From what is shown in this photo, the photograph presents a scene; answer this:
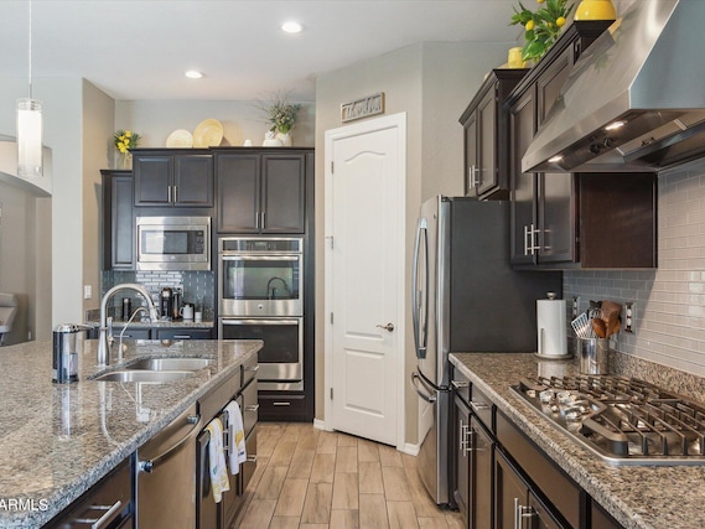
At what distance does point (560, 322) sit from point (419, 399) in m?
1.27

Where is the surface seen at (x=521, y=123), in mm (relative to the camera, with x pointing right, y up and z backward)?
(842, 706, -2790)

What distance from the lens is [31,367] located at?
2.42 meters

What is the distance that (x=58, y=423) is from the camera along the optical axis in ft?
5.05

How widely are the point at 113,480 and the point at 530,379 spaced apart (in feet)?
5.23

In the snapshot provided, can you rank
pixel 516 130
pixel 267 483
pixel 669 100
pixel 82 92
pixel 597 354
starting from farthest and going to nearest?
pixel 82 92
pixel 267 483
pixel 516 130
pixel 597 354
pixel 669 100

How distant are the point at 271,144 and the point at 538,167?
10.9ft

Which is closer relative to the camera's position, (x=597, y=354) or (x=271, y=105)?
(x=597, y=354)

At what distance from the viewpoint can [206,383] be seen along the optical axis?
7.13 ft

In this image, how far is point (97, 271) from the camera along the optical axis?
5.14 metres

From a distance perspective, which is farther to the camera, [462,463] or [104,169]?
[104,169]

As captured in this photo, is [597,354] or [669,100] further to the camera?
[597,354]

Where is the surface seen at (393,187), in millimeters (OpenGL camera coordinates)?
(306, 576, -4187)

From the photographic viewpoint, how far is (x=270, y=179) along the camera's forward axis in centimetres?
494

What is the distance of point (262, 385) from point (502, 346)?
2.52 metres

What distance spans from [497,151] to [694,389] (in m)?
1.56

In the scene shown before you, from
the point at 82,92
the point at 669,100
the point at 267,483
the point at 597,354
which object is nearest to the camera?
the point at 669,100

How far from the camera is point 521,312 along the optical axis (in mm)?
3034

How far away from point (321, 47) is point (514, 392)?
3.08 m

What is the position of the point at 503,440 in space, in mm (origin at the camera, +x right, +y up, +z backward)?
(552, -642, -2037)

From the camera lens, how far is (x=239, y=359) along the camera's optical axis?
111 inches

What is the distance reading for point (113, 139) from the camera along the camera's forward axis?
545 centimetres

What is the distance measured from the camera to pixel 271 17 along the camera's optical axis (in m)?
3.68
